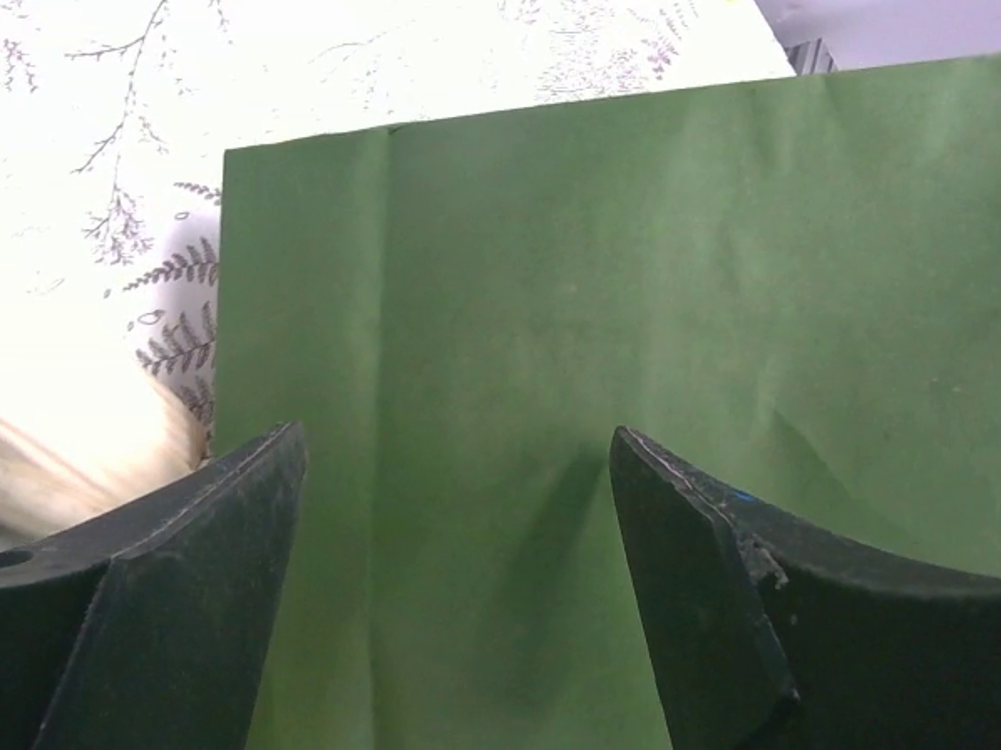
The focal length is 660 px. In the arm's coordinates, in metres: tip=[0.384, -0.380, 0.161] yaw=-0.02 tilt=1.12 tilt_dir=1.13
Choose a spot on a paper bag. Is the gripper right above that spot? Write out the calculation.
Paper bag: pixel (757, 273)
Spot straight below the gripper: (409, 439)
Offset right in the image ≈ 0.057 m
Offset up in the image ≈ 0.040 m
Image right, in the arm's axes = (cos(yaw), sin(yaw)) = (cos(-0.02), sin(-0.02)) = (1.000, -0.020)
Image up, in the arm's axes = (-sin(yaw), cos(yaw)) = (0.020, 1.000)
Move = offset right × image right + offset up × image up = 0.057 × (1.000, -0.020) + 0.040 × (0.020, 1.000) = (0.058, 0.039) m
New position = tip + move = (0.384, -0.380) + (0.058, 0.039) = (0.442, -0.341) m
Distance to move = √(0.058² + 0.039²) = 0.070 m
Lined up (within 0.02 m)? 0.070 ≥ 0.02, so no
